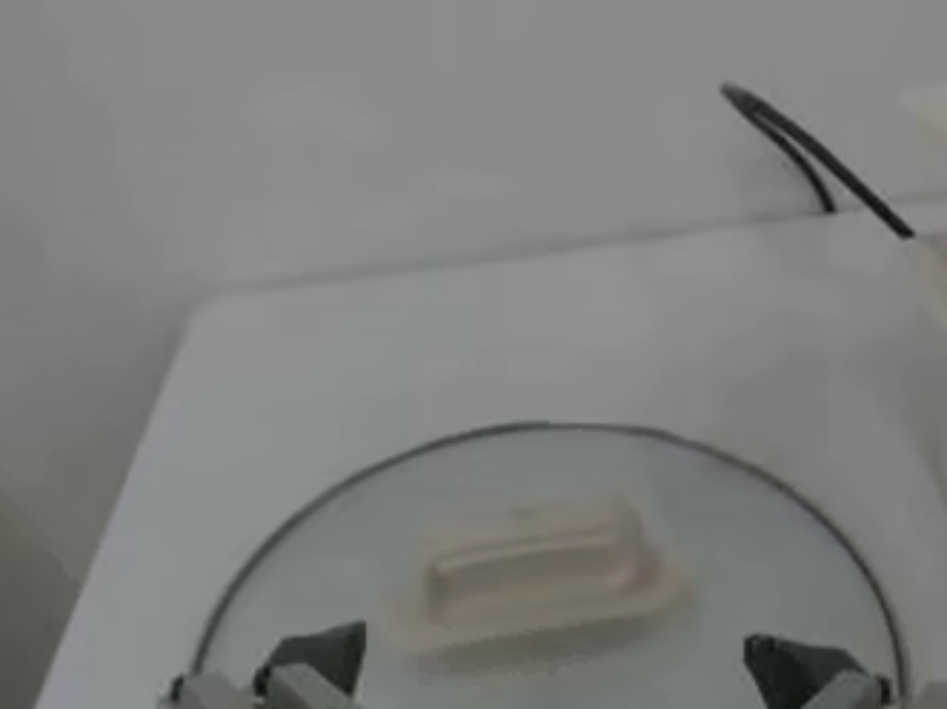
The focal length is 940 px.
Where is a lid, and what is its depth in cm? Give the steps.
Pixel: (685, 527)
Edges: (238, 577), (871, 577)
Span in pixels = 871 - 238 = 633 px
Actual span ≈ 27.3 cm
Distance = focal length * actual span / span in pixels = 940 * 27.3 / 633 = 40.5 cm
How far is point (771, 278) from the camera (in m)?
0.596
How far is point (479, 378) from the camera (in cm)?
53.2
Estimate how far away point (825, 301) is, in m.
0.570
